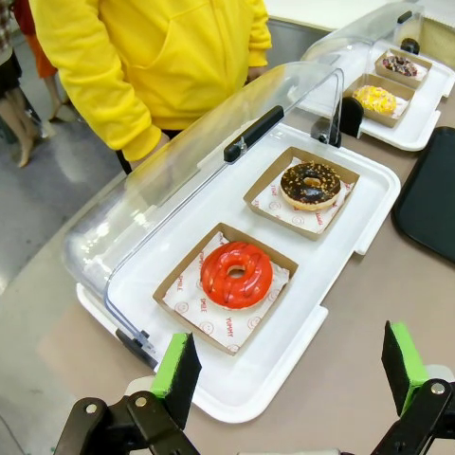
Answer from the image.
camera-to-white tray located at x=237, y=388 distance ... 373 mm.
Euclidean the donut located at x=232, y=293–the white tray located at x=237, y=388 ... 114 mm.
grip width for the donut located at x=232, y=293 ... 89 mm.
